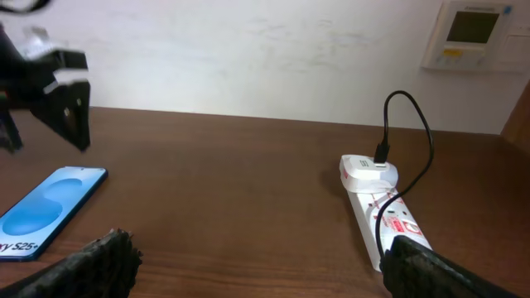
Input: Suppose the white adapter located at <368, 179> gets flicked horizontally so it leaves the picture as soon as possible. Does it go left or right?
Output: right
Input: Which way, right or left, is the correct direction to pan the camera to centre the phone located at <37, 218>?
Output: left
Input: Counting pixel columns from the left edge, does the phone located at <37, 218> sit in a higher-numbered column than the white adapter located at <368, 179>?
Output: no
